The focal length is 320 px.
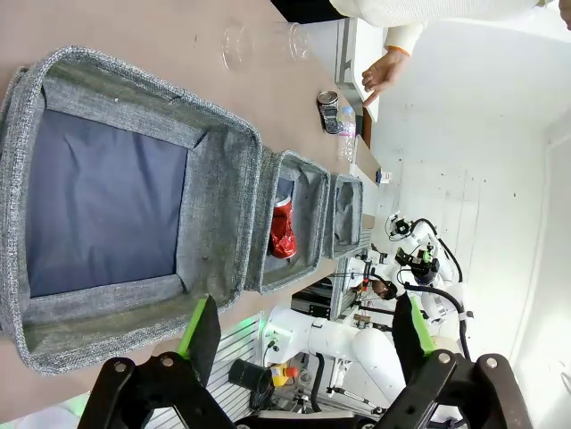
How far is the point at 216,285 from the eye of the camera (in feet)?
1.333

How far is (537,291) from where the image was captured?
107.72 inches

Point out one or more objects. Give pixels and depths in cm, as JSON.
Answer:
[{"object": "red can", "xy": [283, 231], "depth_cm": 60.0}]

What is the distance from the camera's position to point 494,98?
2.838 meters

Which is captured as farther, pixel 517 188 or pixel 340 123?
pixel 517 188

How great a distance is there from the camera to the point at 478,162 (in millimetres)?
3249

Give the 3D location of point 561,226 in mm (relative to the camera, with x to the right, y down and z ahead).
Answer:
(2784, 71, 2446)

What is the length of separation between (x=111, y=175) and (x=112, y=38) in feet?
0.463

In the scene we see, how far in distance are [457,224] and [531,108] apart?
161.1cm

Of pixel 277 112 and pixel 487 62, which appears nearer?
pixel 277 112

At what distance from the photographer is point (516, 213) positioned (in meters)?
3.024

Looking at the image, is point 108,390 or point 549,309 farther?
point 549,309

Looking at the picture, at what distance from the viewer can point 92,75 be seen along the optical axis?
0.657 ft

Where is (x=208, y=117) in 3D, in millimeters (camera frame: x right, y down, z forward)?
(-85, -108, 326)

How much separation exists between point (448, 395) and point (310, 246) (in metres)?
0.630

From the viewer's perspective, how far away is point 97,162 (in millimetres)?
269

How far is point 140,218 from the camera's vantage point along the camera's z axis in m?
0.332

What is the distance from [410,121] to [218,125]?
3.773 metres
